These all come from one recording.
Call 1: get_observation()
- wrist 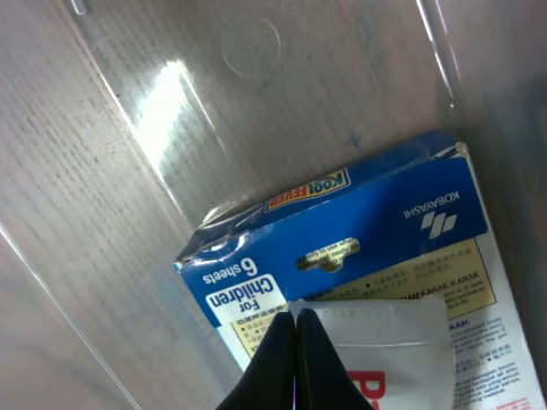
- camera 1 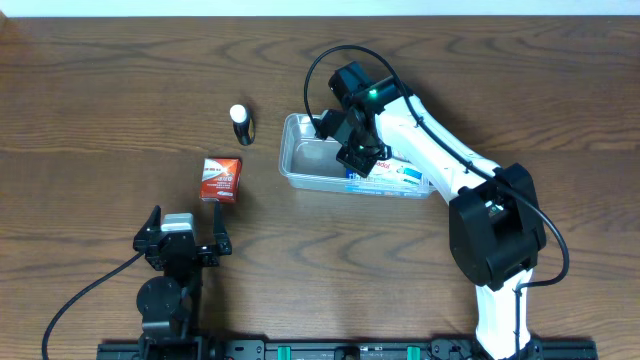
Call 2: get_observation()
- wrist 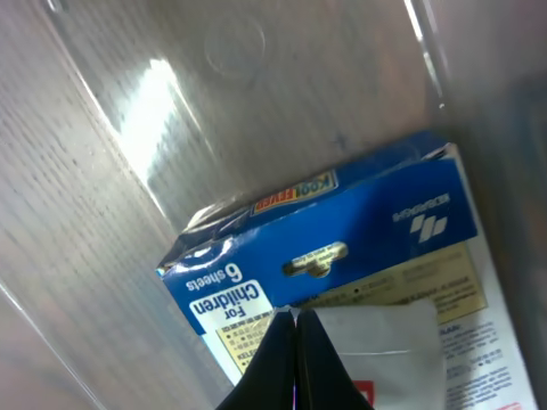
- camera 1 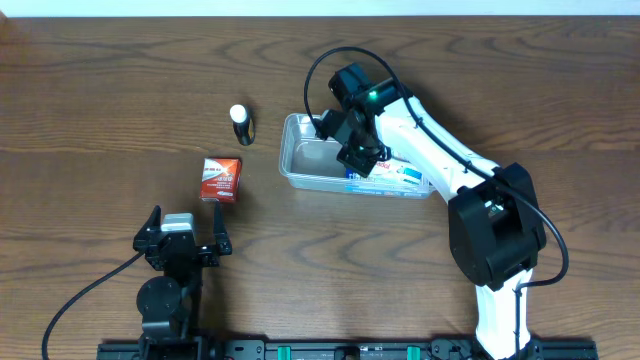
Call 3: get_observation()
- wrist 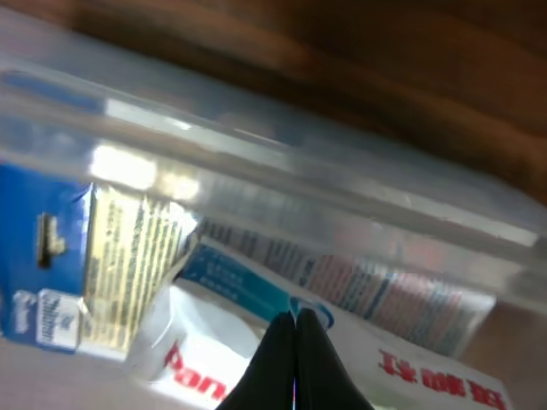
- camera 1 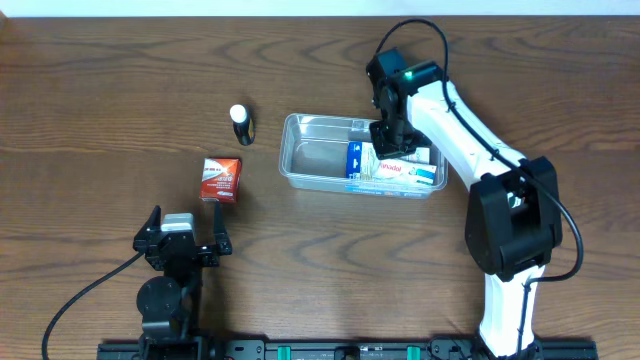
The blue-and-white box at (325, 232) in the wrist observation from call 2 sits 0.11 m from the camera.
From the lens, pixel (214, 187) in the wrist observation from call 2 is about 0.15 m away.
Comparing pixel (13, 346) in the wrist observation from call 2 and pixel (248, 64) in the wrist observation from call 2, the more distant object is pixel (13, 346) in the wrist observation from call 2.
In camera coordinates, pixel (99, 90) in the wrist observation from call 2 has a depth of 0.14 m.
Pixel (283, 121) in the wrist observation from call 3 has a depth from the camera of 0.13 m.
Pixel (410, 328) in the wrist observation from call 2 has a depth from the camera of 0.11 m.
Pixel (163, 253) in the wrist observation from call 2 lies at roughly 0.16 m from the camera.
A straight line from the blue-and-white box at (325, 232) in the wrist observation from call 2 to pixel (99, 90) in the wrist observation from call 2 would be 0.10 m long.
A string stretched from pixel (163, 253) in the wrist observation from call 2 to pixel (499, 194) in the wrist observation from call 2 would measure 0.14 m.
